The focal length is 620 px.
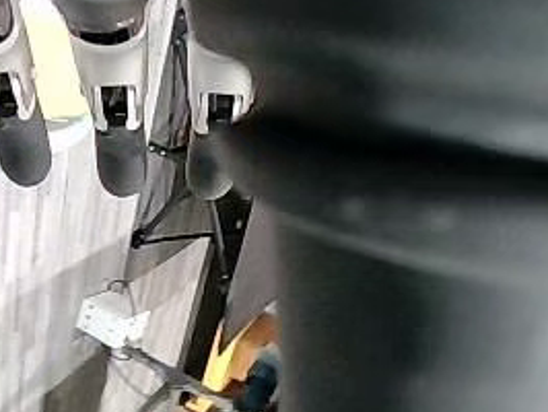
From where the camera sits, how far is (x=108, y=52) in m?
0.14

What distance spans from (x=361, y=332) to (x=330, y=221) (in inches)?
0.41

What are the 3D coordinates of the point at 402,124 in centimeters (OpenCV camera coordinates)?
(1.0, -0.6, 5.4)

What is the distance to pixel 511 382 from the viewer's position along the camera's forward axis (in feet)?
0.17

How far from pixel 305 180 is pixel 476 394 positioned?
0.02m

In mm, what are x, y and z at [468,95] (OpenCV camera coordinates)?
(15, -8, 52)

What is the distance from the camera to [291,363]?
0.07 meters

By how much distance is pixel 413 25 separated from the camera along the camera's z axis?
0.168ft

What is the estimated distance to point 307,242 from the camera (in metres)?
0.06

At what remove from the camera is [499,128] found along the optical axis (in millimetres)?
52

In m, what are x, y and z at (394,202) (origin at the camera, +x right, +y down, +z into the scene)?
(0.009, 0.000, 0.052)

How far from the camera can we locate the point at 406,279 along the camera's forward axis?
0.176 ft

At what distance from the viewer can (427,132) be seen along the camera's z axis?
0.05m

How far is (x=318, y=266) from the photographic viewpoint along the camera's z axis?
0.06m
